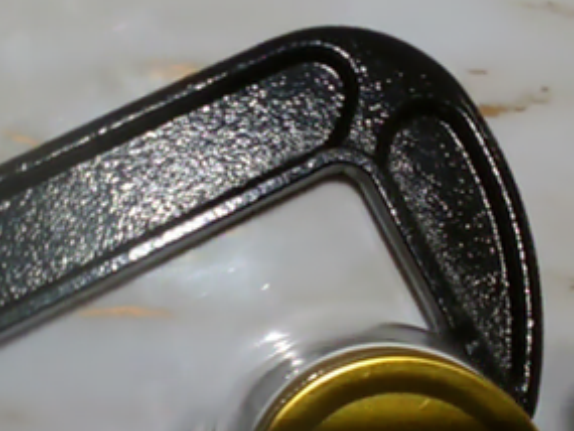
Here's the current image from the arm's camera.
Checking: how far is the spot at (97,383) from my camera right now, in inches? 11.0 in.
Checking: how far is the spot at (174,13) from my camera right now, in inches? 11.6 in.
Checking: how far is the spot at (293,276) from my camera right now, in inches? 11.4 in.
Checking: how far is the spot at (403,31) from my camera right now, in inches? 11.9 in.
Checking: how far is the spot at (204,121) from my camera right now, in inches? 11.1 in.
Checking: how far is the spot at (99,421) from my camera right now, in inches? 10.9 in.
